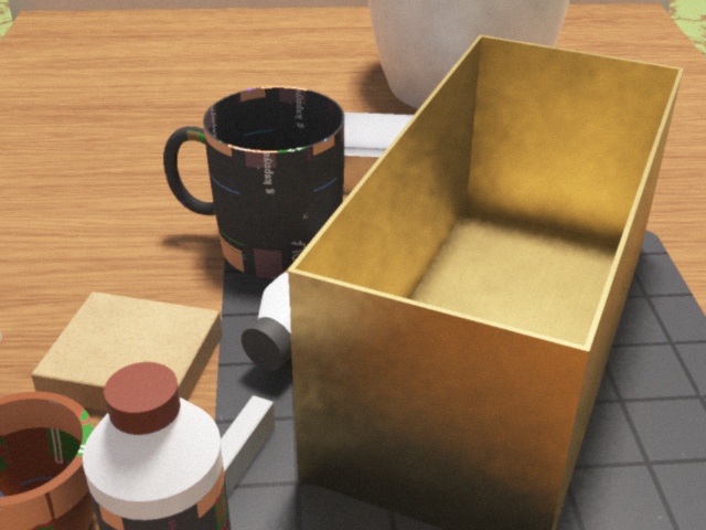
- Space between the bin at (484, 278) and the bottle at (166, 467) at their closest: 4.9 centimetres
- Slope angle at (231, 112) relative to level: 90°
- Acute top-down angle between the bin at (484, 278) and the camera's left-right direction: 67°
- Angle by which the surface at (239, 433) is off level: 1°
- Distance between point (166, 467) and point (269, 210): 25.1 centimetres
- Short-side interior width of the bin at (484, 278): 13.1 centimetres
